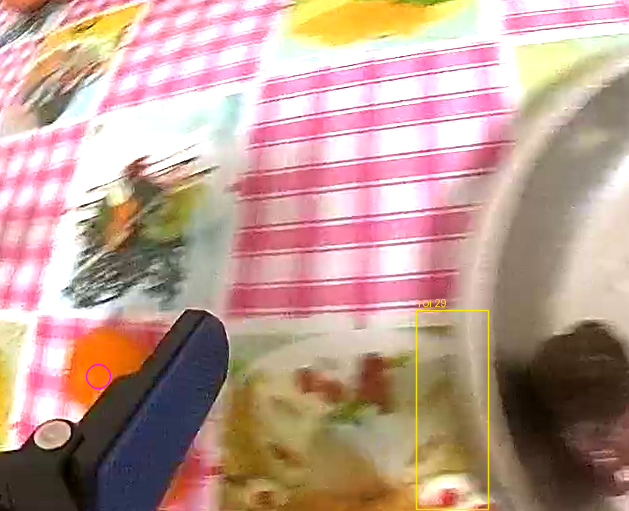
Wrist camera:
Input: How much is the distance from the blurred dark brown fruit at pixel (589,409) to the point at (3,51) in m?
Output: The straight-line distance between the blurred dark brown fruit at pixel (589,409) and the point at (3,51) is 0.547 m.
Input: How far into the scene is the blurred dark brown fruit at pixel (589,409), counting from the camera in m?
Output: From where the picture was taken, the blurred dark brown fruit at pixel (589,409) is about 0.140 m away.
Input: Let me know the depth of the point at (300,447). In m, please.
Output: The camera's distance to the point at (300,447) comes out to 0.199 m.
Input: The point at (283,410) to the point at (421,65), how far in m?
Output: Straight-line distance, the point at (283,410) to the point at (421,65): 0.162 m.
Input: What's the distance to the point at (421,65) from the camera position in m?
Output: Along the camera's viewing axis, the point at (421,65) is 0.243 m out.
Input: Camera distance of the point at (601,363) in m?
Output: The point at (601,363) has a depth from the camera of 0.142 m.
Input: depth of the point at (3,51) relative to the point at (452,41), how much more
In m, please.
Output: Behind the point at (452,41), at a greater camera distance, sits the point at (3,51), by 0.215 m.
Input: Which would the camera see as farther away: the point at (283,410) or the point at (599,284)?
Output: Of the point at (283,410) and the point at (599,284), the one farther from the camera is the point at (283,410).
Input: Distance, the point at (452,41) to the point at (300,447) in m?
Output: Between the point at (452,41) and the point at (300,447), the distance is 0.190 m.
